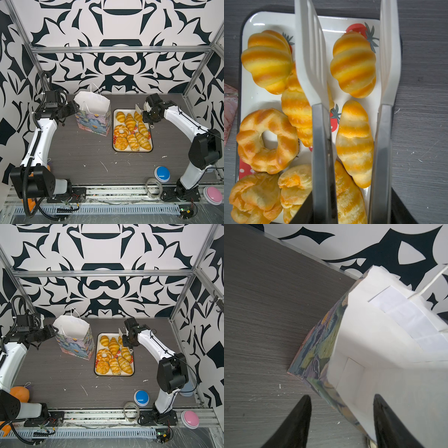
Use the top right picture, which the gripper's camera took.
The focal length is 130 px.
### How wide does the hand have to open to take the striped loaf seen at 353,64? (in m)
The width of the striped loaf seen at 353,64 is 0.063m.

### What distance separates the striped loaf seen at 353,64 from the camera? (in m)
The image puts the striped loaf seen at 353,64 at a depth of 0.163m.

